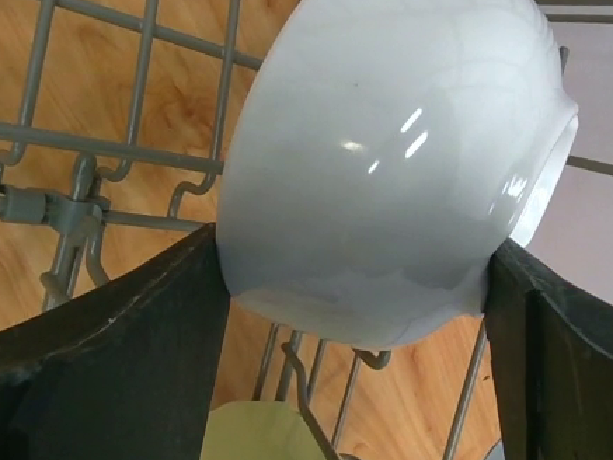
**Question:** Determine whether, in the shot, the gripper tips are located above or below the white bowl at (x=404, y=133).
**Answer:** Below

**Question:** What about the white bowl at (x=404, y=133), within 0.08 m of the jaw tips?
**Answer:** Yes

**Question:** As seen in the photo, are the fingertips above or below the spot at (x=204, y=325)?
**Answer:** Above

